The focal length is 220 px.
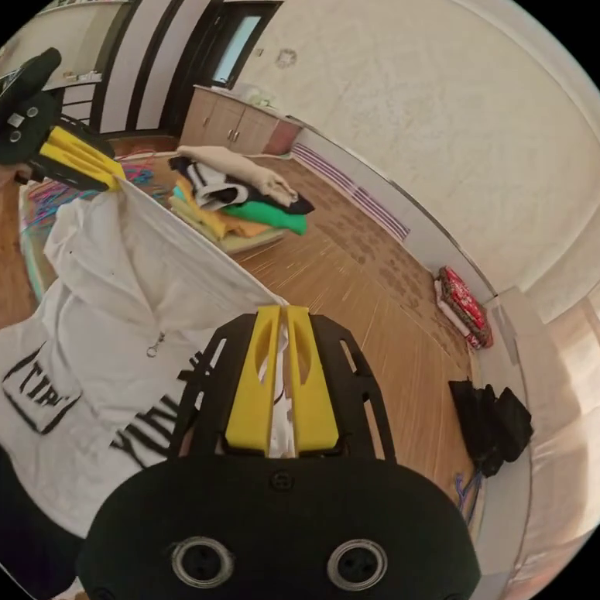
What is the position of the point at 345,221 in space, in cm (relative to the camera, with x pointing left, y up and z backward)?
(-30.9, 51.8, -138.4)

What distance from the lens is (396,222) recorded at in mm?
1766

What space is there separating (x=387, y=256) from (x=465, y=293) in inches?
28.14

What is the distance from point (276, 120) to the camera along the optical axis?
1.35 m

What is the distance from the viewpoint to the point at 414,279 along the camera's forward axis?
1.46 meters

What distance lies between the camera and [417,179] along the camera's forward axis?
1.54m

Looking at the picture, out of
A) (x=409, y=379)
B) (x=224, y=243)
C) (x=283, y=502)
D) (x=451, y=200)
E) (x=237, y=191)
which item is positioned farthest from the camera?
(x=451, y=200)

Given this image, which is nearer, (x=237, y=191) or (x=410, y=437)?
(x=237, y=191)

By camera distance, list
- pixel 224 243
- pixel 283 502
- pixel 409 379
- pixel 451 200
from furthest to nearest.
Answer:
pixel 451 200
pixel 409 379
pixel 224 243
pixel 283 502

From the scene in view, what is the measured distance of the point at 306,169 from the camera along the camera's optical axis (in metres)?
1.81

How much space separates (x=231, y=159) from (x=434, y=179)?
1.81 metres

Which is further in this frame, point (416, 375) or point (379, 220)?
point (379, 220)

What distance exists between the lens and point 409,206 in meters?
1.67

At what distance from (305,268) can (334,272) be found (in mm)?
154

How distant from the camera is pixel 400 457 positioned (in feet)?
1.63

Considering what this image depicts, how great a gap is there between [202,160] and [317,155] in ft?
5.66

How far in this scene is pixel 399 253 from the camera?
1.62m

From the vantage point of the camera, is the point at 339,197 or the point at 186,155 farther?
the point at 339,197

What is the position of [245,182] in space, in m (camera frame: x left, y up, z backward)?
(0.109, 0.246, -0.405)

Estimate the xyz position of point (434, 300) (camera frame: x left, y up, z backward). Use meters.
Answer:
(-1.001, 0.009, -1.447)

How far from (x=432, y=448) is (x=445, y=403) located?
0.26 metres

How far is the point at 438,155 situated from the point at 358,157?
69.2cm

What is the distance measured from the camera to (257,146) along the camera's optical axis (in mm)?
1500
